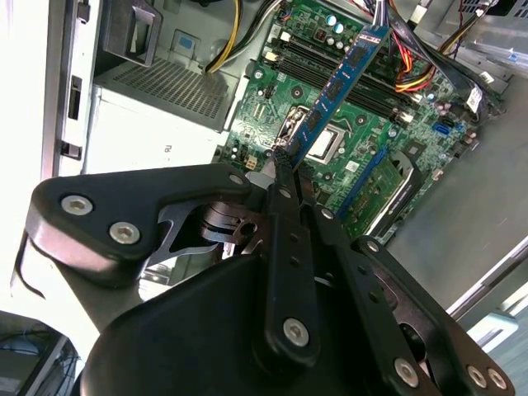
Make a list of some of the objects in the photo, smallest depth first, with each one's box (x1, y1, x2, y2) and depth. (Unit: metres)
- black cable bundle: [365, 0, 503, 123]; 0.253 m
- green expansion card: [221, 0, 478, 243]; 0.359 m

